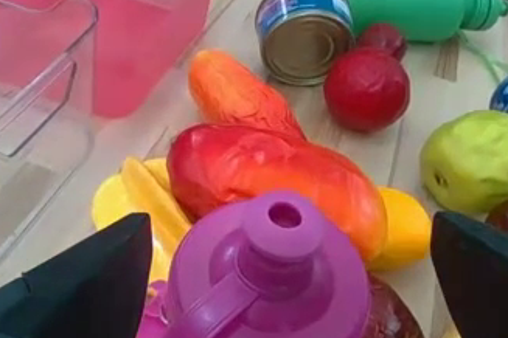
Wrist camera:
1. the small red fruit at <365, 89> broader than 0.1 metres
Return a boolean.
false
2. What depth would a depth sensor at the camera report for the small red fruit at <365, 89>?
0.382 metres
